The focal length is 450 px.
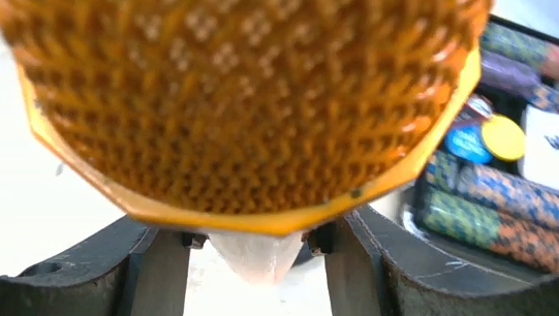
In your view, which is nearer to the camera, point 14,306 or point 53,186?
point 14,306

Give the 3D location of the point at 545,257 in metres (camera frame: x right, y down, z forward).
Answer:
(0.250, 0.094, 0.437)

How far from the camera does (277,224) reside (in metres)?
0.079

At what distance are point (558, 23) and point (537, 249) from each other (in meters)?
0.323

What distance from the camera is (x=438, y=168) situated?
1.497 feet

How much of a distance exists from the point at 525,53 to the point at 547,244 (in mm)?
223

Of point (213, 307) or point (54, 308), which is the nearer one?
point (54, 308)

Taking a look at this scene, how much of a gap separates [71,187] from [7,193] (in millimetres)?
59

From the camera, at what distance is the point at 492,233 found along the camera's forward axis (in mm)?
434

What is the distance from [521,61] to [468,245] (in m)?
0.235

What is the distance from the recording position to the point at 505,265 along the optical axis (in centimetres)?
44.1

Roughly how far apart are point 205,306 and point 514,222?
303 millimetres

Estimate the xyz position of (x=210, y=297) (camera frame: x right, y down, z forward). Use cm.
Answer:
(-6.4, 12.8, 41.6)

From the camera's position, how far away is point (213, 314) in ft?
1.352

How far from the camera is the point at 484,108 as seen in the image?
1.684 feet

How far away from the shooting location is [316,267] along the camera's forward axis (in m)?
0.441

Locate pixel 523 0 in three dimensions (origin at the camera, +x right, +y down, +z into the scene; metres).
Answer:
(0.327, -0.212, 0.600)

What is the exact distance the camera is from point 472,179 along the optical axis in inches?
17.89

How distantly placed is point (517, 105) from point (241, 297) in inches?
14.81

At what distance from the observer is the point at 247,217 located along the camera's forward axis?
0.080 m
